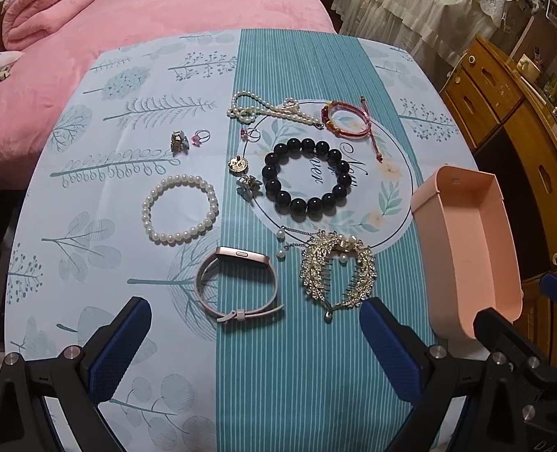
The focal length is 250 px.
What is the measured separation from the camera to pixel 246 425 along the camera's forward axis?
0.164 meters

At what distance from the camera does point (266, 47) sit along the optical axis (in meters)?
0.346

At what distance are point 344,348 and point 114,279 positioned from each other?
0.218 meters

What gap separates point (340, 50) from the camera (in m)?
0.365

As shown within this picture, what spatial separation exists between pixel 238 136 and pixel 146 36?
28.17 inches

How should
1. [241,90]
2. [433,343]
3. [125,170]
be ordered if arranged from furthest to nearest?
[241,90]
[125,170]
[433,343]

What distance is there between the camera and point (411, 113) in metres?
0.316

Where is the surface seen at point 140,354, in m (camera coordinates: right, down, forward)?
(-0.118, 0.114, 0.176)

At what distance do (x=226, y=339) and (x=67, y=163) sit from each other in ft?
0.969

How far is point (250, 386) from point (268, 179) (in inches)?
7.49

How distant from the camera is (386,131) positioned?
295mm

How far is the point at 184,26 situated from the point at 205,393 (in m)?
0.935

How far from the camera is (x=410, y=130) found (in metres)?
0.302

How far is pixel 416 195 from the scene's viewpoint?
24.8cm

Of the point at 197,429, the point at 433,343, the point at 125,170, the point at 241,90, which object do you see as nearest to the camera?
the point at 197,429

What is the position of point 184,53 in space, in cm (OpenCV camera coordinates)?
(-15.1, -29.2, 33.0)

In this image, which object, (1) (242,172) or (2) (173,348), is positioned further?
(1) (242,172)

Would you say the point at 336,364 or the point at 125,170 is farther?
the point at 125,170

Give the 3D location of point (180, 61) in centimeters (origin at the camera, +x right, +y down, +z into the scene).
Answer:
(-15.1, -26.5, 32.0)

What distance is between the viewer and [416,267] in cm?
23.0

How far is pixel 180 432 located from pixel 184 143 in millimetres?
291

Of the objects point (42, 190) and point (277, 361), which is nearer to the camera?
point (277, 361)

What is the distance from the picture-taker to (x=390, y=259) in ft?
0.757
